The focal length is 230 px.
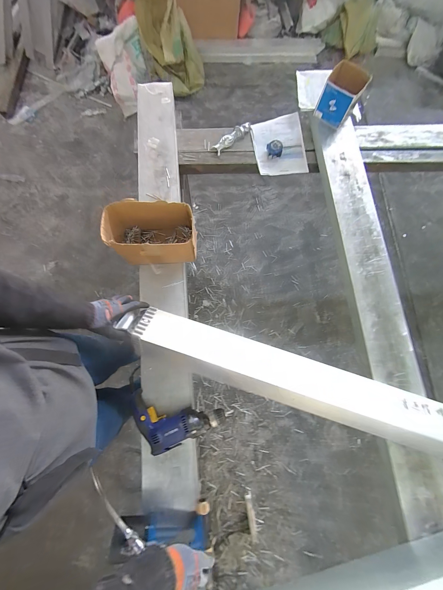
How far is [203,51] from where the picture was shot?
1.780 m

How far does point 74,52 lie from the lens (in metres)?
1.709

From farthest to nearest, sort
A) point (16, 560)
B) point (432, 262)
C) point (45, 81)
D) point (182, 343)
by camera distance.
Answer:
point (45, 81), point (432, 262), point (16, 560), point (182, 343)

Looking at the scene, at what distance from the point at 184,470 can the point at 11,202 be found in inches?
75.07

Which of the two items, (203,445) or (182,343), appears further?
(203,445)

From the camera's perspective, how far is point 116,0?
1.643 m

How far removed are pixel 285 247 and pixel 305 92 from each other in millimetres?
759

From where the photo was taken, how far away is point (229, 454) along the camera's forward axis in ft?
3.899

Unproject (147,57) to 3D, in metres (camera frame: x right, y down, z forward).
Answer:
(-0.515, -1.652, 1.591)

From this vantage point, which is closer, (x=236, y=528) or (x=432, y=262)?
(x=236, y=528)

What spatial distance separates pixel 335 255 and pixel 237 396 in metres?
1.057

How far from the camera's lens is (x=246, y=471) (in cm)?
116.8

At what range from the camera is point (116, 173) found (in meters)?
1.566

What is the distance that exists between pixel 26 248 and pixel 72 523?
1.513 metres

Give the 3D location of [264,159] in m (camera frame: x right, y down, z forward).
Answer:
(0.178, -0.562, 0.950)

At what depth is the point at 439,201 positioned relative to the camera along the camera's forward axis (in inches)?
62.93

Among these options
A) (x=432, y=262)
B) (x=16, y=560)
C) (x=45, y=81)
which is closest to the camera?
(x=16, y=560)

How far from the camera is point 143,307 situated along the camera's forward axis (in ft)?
2.086

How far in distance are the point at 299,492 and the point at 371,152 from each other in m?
1.611

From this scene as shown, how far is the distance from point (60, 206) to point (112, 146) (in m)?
0.559

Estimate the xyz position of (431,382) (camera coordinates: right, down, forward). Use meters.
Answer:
(1.212, 0.504, 1.320)

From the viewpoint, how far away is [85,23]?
1729mm
